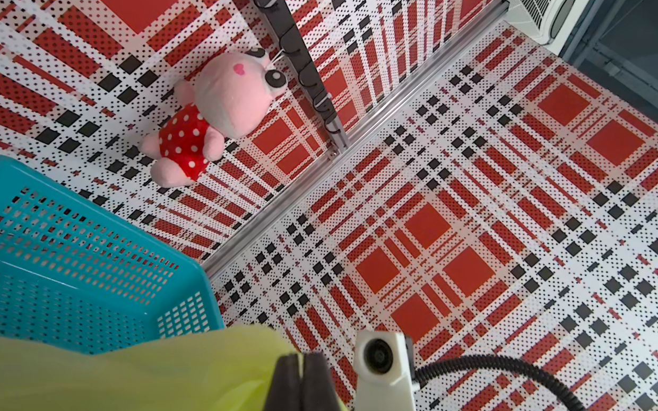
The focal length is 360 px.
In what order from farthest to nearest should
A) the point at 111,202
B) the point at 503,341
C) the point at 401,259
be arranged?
the point at 401,259, the point at 503,341, the point at 111,202

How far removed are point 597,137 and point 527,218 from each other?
205mm

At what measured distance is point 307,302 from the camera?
2.722 feet

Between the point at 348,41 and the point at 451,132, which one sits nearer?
the point at 348,41

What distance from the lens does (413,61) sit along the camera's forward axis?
0.808m

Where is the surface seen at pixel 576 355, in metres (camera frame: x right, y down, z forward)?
(0.424, 0.240, 0.685)

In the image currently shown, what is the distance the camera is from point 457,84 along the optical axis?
2.792ft

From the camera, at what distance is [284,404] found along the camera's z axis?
0.078 m

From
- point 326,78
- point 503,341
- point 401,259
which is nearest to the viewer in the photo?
point 326,78

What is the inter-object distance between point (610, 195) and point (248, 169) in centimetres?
69.4

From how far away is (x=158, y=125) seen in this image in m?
0.503

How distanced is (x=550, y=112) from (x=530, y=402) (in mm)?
524

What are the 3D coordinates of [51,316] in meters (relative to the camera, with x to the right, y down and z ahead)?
(-0.344, 0.128, 0.426)

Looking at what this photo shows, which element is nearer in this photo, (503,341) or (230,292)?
(503,341)

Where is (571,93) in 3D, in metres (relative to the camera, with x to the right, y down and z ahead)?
(0.502, -0.224, 0.777)

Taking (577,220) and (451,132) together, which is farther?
(451,132)

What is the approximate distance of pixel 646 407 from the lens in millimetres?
648

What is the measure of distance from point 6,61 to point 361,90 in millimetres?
593

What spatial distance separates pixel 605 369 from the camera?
671 mm

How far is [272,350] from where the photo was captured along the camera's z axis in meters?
0.130

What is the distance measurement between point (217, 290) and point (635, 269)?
33.17 inches

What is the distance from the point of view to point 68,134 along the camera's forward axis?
0.427m

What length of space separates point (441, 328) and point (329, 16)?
583 millimetres
